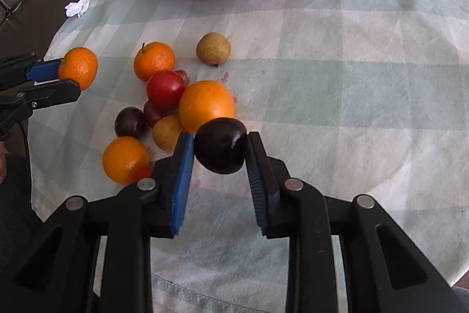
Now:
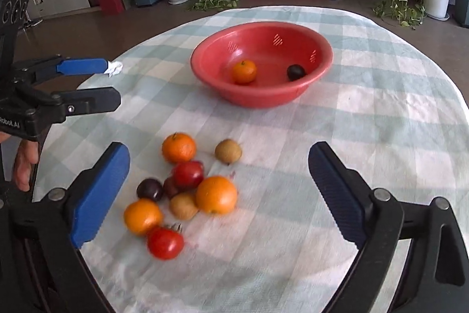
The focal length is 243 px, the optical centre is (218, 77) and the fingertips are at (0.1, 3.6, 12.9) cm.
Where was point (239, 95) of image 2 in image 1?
out of view
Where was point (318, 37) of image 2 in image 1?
out of view
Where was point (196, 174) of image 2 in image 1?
[175, 86]
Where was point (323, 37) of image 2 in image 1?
out of view
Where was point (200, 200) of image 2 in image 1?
[184, 118]
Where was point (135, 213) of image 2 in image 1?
[113, 156]
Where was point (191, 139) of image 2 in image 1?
[165, 46]
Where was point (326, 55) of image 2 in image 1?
out of view
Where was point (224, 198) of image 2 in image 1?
[215, 109]
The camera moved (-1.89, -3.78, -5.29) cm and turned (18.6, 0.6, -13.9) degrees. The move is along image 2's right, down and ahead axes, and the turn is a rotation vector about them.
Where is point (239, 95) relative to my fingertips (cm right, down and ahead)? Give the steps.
In image 1: out of view, so can't triangulate
Depth ≈ 27.2 cm
Right of the camera = (x - centre x) * depth / focal length = (239 - 218) * 27.2 / 243 = 2.4 cm
Down from the camera = (y - centre y) * depth / focal length = (95 - 77) * 27.2 / 243 = 2.0 cm
From the fingertips = (right, down, depth) - fingertips = (2.4, 2.0, 27.2) - (0.1, 3.6, 12.9) = (2.3, -1.6, 14.3) cm
Would closing now pinch that exact spot? no
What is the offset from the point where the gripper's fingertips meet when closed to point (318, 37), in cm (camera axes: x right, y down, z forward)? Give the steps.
In image 1: out of view, so can't triangulate
Depth ≈ 32.3 cm
Right of the camera ≈ 14.3 cm
Down from the camera ≈ -5.7 cm
From the fingertips = (right, down, depth) - fingertips = (14.3, -5.7, 32.3) - (0.1, 3.6, 12.9) = (14.2, -9.3, 19.4) cm
Would closing now pinch that exact spot? no
